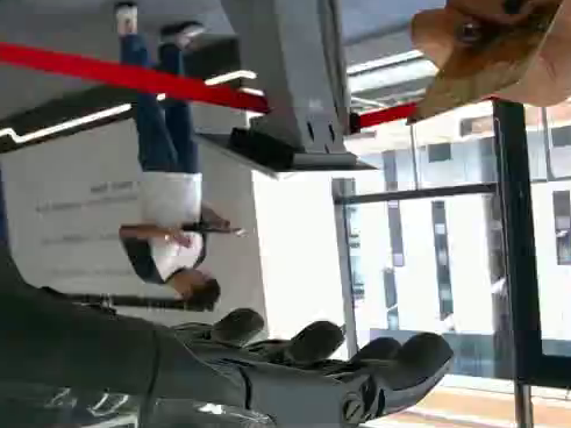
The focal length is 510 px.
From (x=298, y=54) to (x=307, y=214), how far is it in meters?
2.226

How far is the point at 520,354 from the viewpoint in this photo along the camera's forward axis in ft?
10.138

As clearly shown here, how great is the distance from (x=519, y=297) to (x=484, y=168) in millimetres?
928

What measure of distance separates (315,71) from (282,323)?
2102 millimetres

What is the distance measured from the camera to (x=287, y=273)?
3.265 meters

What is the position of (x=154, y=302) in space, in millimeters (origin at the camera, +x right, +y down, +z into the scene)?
(-953, 652, 3733)

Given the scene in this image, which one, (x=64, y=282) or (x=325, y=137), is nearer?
(x=325, y=137)

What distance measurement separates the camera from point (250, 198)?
308.3 cm

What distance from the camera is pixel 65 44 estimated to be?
10.214 feet

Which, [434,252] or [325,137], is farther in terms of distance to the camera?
[434,252]

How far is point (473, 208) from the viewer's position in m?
3.507

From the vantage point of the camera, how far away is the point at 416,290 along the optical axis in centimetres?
379.7

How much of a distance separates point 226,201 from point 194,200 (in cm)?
47.3

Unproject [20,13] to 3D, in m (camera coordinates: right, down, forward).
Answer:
(-1.351, -1.028, 2.657)

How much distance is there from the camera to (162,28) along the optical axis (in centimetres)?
293.8

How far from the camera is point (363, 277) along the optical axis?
401.7 cm

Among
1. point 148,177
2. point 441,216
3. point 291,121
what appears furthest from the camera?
point 441,216
